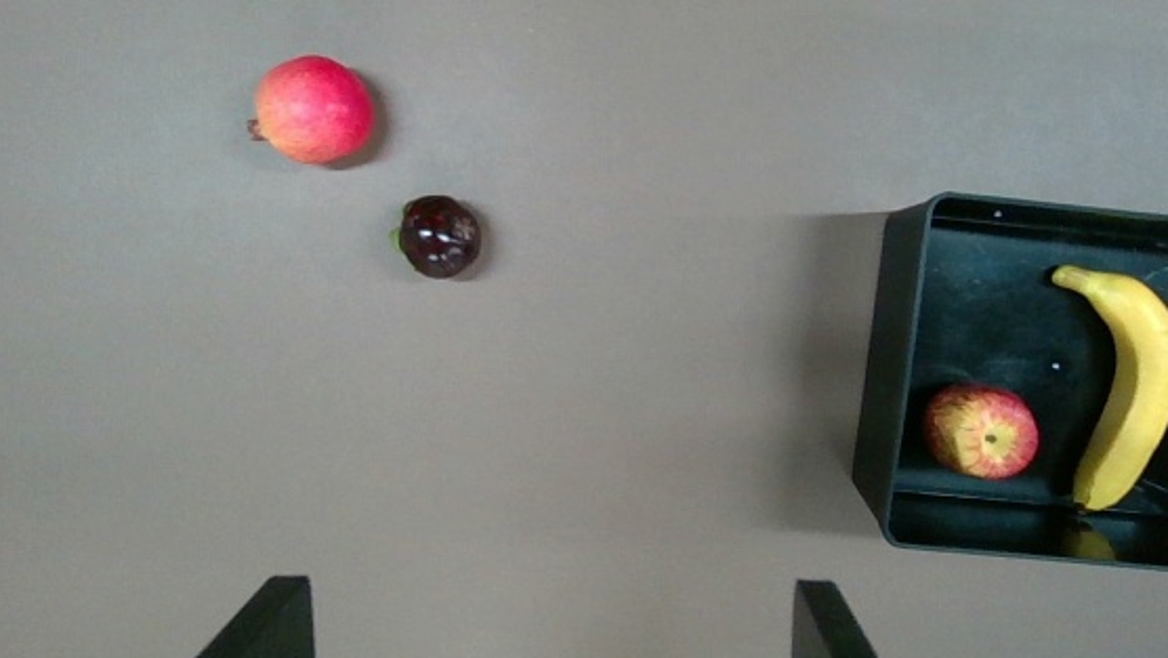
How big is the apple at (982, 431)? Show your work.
True span: about 6.7 cm
Opposite edges: (982, 385), (982, 478)
Apparent span = 478 - 385 = 93 px
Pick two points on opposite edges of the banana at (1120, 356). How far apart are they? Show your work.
True span: about 16.3 cm
Opposite edges: (1112, 273), (1134, 484)
Apparent span = sqrt((1134 - 1112)^2 + (484 - 273)^2) = 212 px
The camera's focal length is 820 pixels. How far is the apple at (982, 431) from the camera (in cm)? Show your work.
Distance = focal length * true span / apparent span = 820 * 6.7 / 93 = 59.1 cm
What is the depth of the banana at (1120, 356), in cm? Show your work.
Distance = focal length * true span / apparent span = 820 * 16.3 / 212 = 63.0 cm
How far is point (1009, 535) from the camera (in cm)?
58.5
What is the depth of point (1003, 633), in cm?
67.1
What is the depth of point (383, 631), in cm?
66.8
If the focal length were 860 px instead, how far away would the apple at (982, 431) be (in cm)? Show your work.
Distance = focal length * true span / apparent span = 860 * 6.7 / 93 = 62.0 cm
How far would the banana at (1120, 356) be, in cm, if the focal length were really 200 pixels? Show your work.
Distance = focal length * true span / apparent span = 200 * 16.3 / 212 = 15.4 cm
